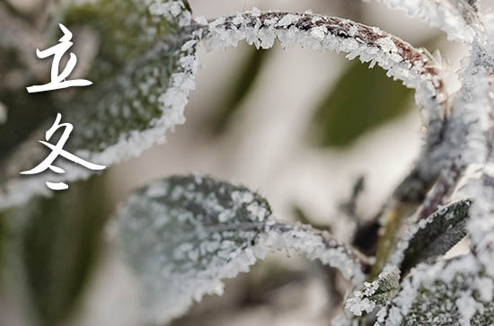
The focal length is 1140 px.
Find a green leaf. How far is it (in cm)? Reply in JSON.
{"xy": [358, 105], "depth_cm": 19.0}
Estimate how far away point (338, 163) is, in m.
0.195
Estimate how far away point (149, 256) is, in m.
0.148
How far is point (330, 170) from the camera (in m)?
0.196
